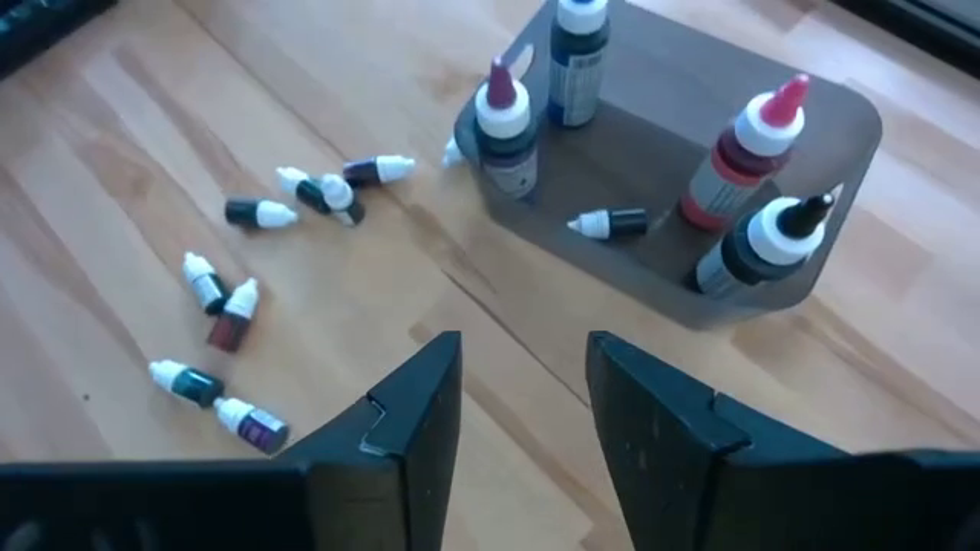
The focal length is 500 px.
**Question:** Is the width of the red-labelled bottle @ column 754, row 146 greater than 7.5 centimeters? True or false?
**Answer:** False.

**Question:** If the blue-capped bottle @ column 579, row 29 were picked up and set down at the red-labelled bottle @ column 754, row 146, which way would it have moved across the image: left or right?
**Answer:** Right.

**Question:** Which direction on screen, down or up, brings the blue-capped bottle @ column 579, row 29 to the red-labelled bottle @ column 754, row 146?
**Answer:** Down.

